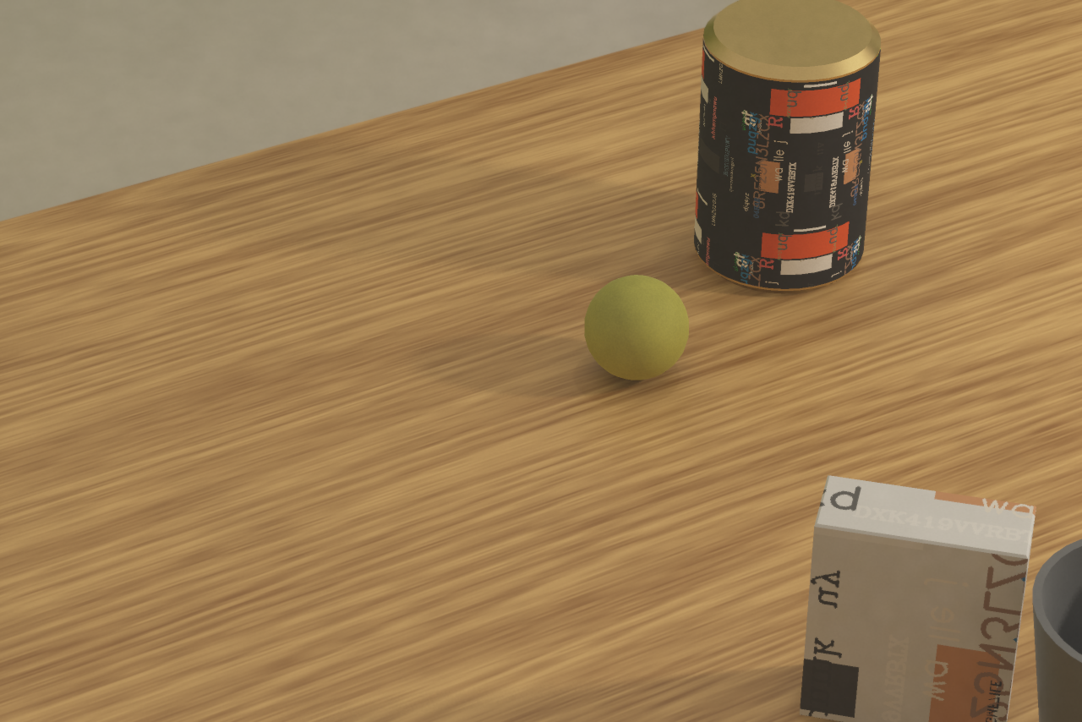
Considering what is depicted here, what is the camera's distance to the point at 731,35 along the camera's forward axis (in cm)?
117.2

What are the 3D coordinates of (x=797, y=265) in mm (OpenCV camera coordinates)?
(109, -41, 1200)

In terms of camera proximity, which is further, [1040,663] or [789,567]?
[789,567]

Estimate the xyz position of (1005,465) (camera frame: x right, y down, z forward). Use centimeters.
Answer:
(18.3, 4.1, 111.2)

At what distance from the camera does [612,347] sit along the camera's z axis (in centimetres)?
113.5

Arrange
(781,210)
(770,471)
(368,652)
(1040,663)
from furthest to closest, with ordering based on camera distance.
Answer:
(781,210) → (770,471) → (368,652) → (1040,663)

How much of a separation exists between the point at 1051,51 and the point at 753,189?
0.279 m

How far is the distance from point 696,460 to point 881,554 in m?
0.181

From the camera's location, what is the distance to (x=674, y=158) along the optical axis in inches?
51.44

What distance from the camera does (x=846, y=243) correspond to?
3.959 feet

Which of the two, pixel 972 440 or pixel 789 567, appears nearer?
pixel 789 567

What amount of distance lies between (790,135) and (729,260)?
7.1 cm

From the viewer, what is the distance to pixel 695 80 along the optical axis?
1.368m

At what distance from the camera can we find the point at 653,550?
1066mm

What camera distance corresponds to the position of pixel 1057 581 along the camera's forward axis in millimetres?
934

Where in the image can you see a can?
(785, 143)

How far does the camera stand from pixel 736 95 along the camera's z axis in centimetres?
116.3

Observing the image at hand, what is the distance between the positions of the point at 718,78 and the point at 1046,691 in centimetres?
34.8
